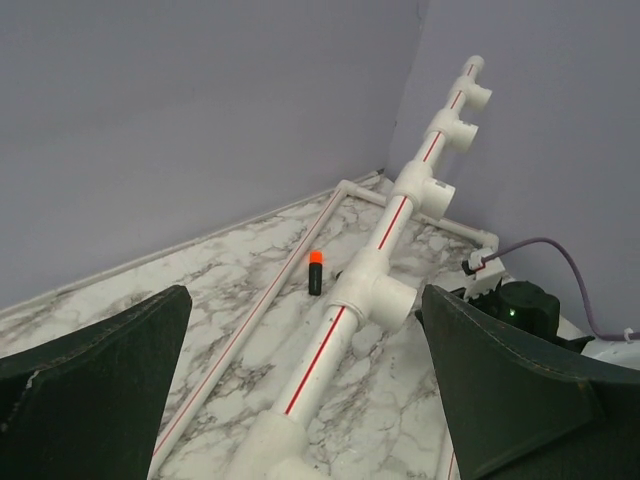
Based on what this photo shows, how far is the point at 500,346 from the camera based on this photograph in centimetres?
8.6

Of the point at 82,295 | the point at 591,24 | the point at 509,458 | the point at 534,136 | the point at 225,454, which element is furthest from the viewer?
the point at 534,136

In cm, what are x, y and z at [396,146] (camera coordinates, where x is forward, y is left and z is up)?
(105.7, -19.7, 26.6)

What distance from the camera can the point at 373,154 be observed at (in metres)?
1.050

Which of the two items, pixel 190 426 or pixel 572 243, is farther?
pixel 572 243

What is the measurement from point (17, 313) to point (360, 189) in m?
0.742

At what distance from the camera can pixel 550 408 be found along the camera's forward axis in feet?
0.216

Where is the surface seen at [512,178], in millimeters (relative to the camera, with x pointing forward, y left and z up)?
(829, -403, 141)

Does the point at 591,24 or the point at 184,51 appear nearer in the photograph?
the point at 184,51

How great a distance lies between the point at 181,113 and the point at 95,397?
637 millimetres

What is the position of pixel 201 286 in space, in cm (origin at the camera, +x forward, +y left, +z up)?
(75.3, 23.4, -8.0)

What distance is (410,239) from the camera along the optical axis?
91.7cm

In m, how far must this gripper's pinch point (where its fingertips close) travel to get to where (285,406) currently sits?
0.106

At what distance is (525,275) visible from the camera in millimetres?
899

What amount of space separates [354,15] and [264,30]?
0.194 m

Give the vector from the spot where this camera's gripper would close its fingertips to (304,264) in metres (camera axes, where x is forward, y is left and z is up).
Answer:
(0.674, 0.033, -0.022)

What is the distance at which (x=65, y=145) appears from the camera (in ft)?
1.863

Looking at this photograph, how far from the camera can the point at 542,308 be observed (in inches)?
18.95

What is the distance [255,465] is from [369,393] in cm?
47.6

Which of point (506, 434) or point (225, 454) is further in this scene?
point (225, 454)

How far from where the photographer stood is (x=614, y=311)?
764mm

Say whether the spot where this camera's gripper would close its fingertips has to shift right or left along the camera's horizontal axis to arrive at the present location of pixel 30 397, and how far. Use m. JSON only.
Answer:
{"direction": "left", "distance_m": 0.046}

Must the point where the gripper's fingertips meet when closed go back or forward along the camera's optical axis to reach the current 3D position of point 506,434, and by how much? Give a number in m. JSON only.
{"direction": "back", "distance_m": 0.067}

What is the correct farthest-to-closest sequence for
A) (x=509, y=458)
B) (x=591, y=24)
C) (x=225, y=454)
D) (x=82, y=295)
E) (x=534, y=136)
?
(x=534, y=136), (x=82, y=295), (x=591, y=24), (x=225, y=454), (x=509, y=458)

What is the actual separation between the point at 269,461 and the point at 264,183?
2.368 ft

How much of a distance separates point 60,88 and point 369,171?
2.452ft

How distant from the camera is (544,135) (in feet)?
2.438
